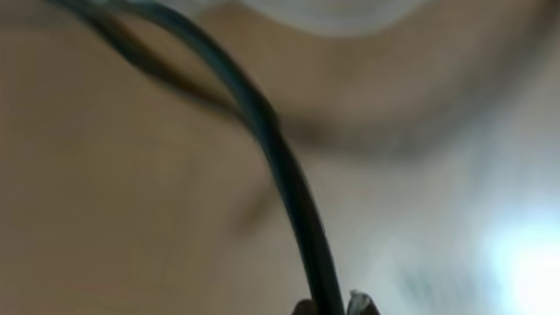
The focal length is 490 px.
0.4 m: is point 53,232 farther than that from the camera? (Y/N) N
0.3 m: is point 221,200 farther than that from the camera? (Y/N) N
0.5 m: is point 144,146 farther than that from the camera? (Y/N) N
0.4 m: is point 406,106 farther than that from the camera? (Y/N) N
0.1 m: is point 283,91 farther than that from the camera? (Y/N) Y
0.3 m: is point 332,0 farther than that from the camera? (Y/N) N
